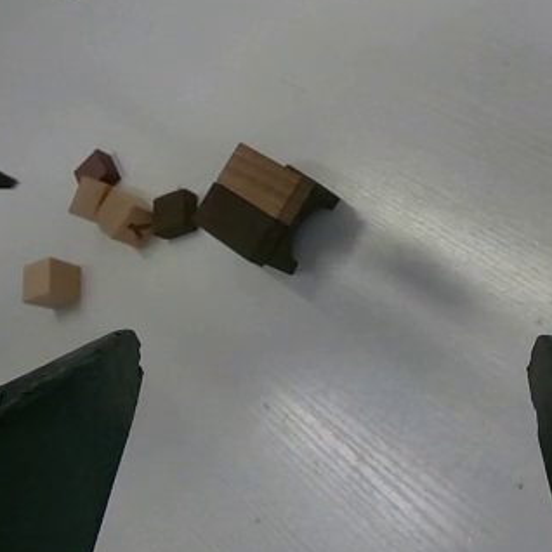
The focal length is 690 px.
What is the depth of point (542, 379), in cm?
14.0
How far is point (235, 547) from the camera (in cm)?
41.0
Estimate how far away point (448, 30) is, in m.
0.432
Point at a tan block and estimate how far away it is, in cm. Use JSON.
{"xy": [52, 283], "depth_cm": 51.1}
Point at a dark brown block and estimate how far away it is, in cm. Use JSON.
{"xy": [176, 207], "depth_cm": 48.7}
